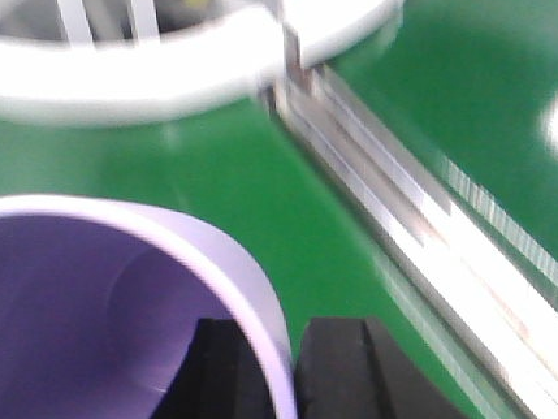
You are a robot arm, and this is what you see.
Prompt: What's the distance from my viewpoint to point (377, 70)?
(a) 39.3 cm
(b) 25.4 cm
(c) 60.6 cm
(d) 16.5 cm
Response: c

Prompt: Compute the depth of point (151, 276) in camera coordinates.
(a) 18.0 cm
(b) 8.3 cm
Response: a

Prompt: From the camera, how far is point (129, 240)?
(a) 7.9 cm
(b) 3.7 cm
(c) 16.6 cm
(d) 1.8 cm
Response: c

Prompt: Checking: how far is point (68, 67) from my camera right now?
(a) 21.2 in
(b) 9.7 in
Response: a

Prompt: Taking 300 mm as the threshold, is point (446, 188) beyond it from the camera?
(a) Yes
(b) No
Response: a

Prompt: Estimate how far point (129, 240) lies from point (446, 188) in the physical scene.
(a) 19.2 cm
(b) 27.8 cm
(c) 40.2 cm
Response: c

